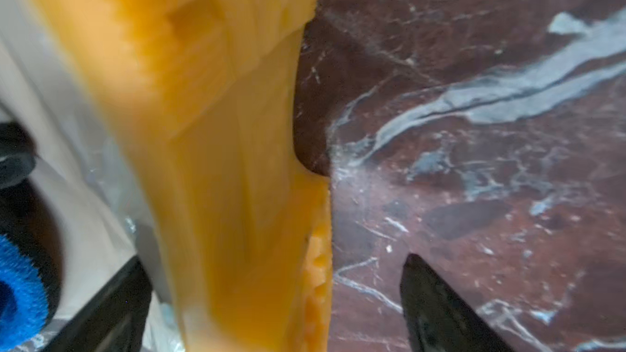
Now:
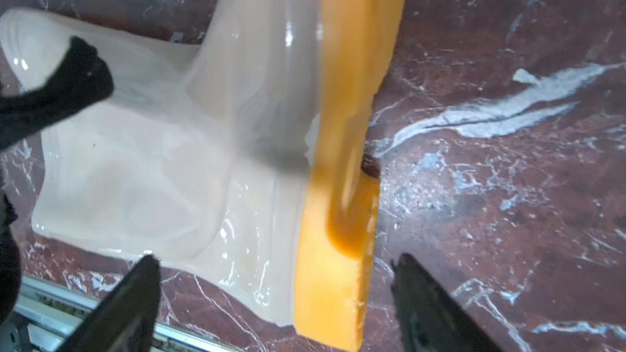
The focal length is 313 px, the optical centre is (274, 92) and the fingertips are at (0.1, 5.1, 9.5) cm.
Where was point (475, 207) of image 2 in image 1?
[495, 214]
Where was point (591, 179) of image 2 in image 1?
out of view
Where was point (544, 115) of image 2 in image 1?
[596, 80]
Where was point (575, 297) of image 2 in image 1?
out of view
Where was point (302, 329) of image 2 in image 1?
out of view
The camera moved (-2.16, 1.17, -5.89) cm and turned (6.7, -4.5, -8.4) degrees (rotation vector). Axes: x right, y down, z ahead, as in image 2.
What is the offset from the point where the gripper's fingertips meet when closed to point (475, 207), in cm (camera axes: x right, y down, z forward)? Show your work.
Same point in image 1: (495, 214)
Lens distortion: small
Without the rotation = (495, 214) rotated by (-6.7, 4.5, 8.4) degrees = (524, 306)
Shift in y = 306 − 207 = 99 px
Pixels from centre = 306 − 92 = 214 px
Depth = (focal length × move down − pixels from centre × move ahead) / shift = (313 × 1.17 − 214 × (-5.89)) / 99 = (366.21 − (-1260.46)) / 99 = 1626.67 / 99 = 16.4 cm
Right of the camera ≈ 10.5 cm
Down from the camera ≈ 5.7 cm
From the fingertips = (right, down, depth) − fingertips = (10.5, 5.7, 16.4) − (0.1, 5.1, 9.5) = (10.4, 0.6, 6.9) cm
Would closing now pinch that exact spot? no
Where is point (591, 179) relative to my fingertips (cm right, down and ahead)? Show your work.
Same point in image 1: out of view, so can't triangulate
Depth ≈ 14.2 cm
Right of the camera ≈ 14.4 cm
Down from the camera ≈ 3.7 cm
From the fingertips = (right, down, depth) − fingertips = (14.4, 3.7, 14.2) − (0.1, 5.1, 9.5) = (14.3, -1.4, 4.7) cm
Would closing now pinch that exact spot? no
